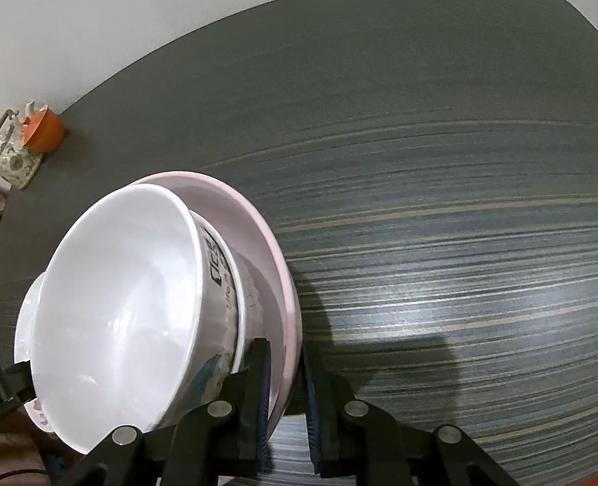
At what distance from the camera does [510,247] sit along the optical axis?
0.160 meters

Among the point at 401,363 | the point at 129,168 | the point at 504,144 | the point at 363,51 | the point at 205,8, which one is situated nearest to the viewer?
the point at 401,363

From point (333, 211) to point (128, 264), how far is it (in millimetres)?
132

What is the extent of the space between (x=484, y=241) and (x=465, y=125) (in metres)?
0.093

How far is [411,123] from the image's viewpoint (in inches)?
8.28

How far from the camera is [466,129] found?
19.5cm

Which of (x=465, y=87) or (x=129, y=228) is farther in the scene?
(x=465, y=87)

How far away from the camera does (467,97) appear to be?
0.671ft

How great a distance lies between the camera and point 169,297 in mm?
145

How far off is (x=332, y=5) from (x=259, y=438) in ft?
1.398

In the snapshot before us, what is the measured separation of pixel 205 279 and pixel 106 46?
1.716ft

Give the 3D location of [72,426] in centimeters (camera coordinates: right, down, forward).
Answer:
(-10.0, 7.9, 9.0)

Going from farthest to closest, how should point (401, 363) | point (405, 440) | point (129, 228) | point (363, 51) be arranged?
point (363, 51) > point (401, 363) > point (129, 228) > point (405, 440)

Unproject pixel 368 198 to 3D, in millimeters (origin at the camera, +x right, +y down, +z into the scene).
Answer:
(46, -30, 200)

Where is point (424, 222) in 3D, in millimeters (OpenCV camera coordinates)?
(79, -14, 183)

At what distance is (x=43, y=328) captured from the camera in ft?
0.372

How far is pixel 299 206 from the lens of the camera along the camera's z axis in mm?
213

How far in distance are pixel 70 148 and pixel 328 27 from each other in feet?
1.377

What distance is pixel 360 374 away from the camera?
16.3 centimetres

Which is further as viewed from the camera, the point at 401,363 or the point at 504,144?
the point at 504,144

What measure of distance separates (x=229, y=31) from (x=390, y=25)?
21.5 cm

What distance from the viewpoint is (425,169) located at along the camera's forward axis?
195mm

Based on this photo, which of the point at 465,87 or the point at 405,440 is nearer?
the point at 405,440
